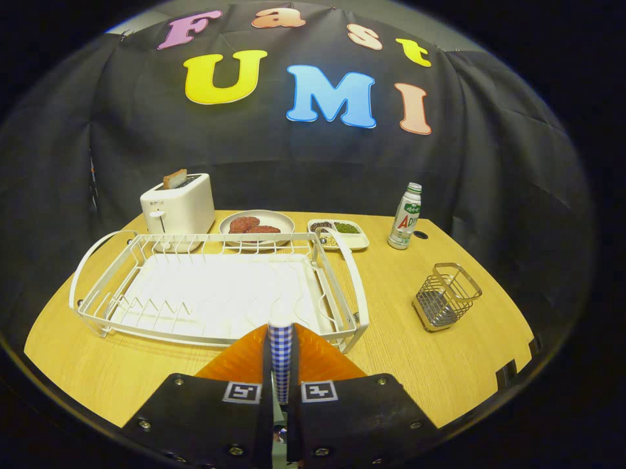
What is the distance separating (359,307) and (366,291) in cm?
17.9

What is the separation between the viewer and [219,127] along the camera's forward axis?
619 millimetres

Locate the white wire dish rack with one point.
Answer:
[347, 277]

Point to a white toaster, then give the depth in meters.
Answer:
(178, 205), 0.369 meters

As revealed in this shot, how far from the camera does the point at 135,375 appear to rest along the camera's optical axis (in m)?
0.144

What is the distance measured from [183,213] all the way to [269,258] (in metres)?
0.217

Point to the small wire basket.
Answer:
(447,296)

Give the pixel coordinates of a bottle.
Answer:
(405,225)

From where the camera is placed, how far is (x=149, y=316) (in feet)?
0.827

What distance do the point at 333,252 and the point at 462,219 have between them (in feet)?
2.603

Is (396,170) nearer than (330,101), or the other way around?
(330,101)

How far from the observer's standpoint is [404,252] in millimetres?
541

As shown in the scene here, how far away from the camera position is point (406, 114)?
2.396 feet

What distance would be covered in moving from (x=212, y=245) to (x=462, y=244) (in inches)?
41.89

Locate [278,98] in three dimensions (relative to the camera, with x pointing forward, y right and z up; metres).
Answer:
(0.622, -0.104, 0.572)

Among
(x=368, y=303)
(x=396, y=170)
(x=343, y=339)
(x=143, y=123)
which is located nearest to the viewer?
(x=343, y=339)

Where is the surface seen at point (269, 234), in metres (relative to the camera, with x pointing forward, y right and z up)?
(0.409, -0.084, 0.000)

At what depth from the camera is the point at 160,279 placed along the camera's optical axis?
0.337m

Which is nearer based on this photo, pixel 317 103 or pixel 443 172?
pixel 317 103

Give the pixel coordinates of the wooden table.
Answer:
(122, 371)

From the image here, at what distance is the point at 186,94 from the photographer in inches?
20.19

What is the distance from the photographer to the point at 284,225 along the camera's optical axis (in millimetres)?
598
